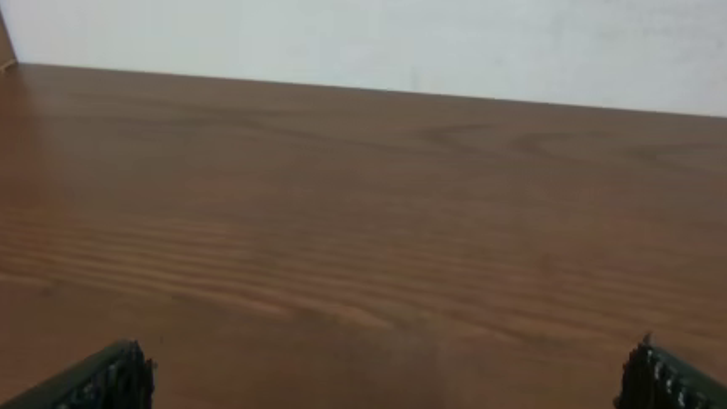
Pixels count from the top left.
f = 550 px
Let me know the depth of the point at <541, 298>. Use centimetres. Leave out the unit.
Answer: 34.1
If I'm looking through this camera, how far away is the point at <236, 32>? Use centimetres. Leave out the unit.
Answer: 60.2
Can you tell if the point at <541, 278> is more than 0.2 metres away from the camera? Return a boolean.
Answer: True
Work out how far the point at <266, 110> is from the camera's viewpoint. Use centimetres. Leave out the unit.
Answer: 57.2
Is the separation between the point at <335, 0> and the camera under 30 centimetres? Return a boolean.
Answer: False
